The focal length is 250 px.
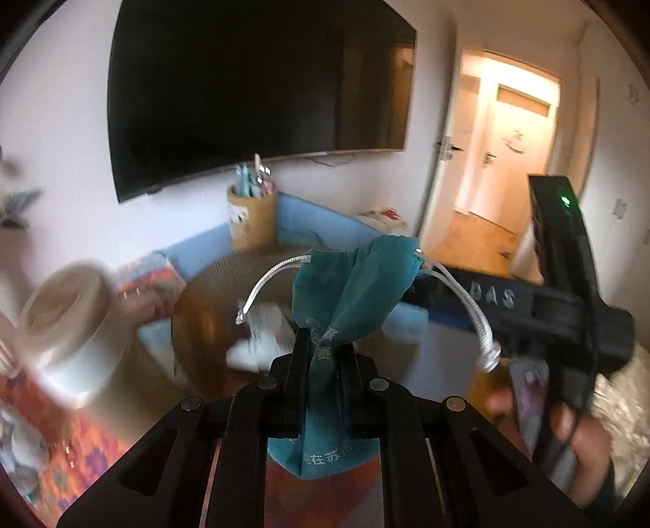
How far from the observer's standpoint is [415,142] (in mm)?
1180

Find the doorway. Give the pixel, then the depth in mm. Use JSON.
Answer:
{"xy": [512, 162], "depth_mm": 2373}

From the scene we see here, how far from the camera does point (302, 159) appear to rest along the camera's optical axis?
26.12 inches

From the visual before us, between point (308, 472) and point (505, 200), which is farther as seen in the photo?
point (505, 200)

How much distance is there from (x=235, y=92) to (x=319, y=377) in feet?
1.425

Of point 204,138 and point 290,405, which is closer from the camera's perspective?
point 290,405

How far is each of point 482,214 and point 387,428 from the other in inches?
153.78

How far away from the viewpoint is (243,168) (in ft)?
1.343

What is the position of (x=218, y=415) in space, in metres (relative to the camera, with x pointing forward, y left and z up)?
(0.064, 0.033, -0.046)

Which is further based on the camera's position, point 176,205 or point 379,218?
point 379,218

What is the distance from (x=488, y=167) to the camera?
2669 mm

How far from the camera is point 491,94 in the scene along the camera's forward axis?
1899 mm

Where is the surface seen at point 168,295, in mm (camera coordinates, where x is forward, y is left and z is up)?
(327, 233, -36)

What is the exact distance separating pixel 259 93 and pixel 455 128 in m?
1.505

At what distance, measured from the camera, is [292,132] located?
18.01 inches

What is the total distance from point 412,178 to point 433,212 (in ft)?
1.476

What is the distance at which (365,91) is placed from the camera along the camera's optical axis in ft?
1.826

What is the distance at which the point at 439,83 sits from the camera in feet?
3.497
